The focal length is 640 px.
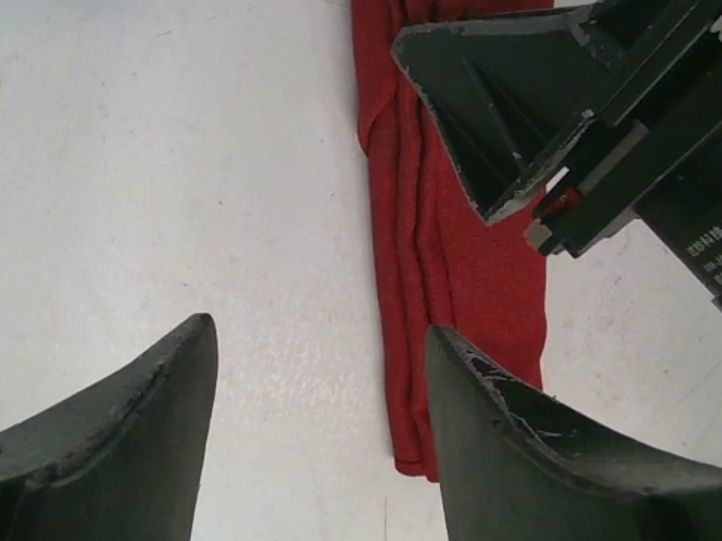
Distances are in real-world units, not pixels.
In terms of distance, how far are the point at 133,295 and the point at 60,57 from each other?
0.094 meters

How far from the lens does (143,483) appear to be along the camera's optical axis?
92 millimetres

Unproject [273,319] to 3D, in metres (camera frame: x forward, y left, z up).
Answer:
(0.288, 0.040, -0.022)

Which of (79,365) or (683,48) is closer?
(683,48)

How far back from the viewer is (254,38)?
0.243m

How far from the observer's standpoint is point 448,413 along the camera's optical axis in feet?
0.403

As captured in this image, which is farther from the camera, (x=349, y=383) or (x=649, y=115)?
(x=349, y=383)

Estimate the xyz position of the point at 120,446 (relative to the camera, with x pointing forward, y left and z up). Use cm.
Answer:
(8.1, 3.1, -2.3)

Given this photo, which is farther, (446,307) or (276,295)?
(446,307)

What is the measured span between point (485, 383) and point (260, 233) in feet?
0.596

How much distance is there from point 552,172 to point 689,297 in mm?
270

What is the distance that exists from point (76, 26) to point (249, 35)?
62mm

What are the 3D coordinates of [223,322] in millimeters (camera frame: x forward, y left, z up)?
(277, 61, -23)

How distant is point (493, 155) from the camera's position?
0.211m

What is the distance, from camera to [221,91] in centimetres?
24.4

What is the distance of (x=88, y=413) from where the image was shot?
0.289 ft

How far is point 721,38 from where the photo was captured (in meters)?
0.146

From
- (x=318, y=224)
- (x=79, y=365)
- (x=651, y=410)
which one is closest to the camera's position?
(x=79, y=365)

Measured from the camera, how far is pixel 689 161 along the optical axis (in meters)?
0.166

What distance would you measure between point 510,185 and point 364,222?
10.0 cm

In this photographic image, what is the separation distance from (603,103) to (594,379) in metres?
0.273

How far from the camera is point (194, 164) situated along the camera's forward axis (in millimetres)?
249

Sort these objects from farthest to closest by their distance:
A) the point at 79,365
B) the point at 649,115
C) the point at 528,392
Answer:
the point at 79,365, the point at 649,115, the point at 528,392
